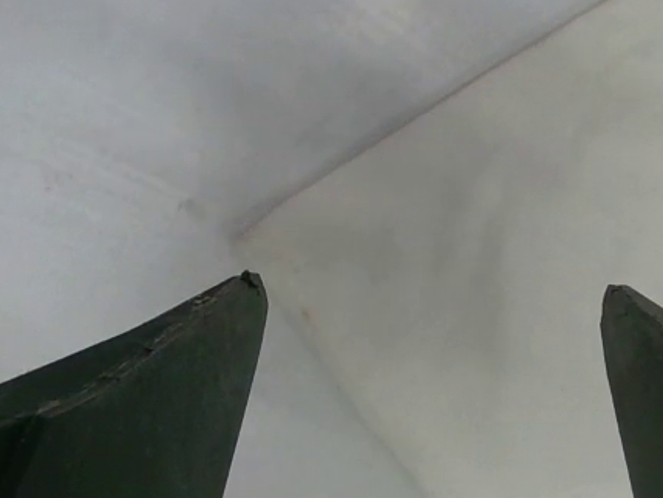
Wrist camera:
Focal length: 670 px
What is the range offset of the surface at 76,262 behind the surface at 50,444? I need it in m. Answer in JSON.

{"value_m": 0.146}

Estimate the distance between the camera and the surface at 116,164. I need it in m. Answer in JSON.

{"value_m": 0.219}

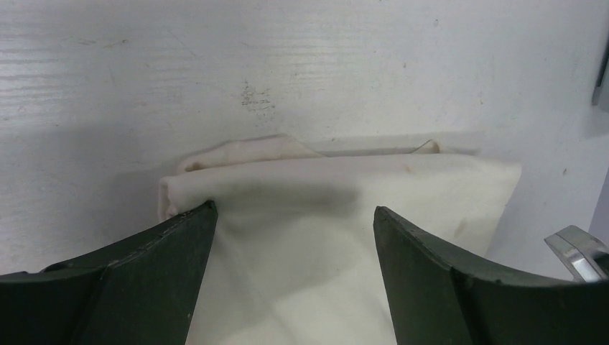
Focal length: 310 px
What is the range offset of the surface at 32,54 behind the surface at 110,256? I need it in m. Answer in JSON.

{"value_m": 0.023}

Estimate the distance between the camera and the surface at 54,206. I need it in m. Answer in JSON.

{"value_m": 0.123}

